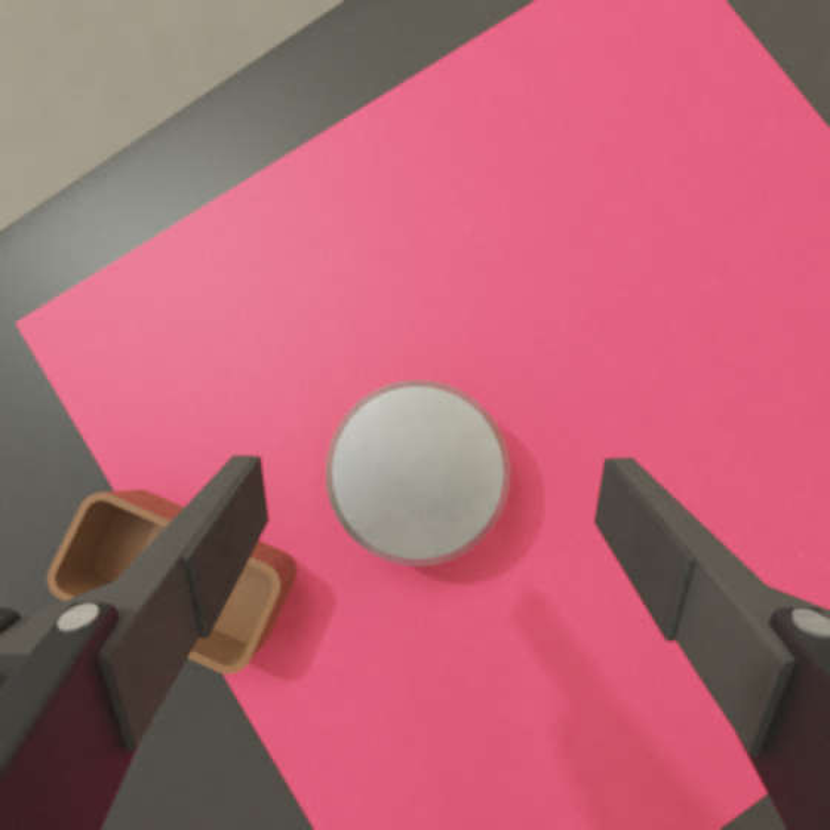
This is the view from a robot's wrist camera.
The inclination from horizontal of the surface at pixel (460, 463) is 0 deg.
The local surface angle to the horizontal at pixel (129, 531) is 0 deg.
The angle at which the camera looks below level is 84 deg.
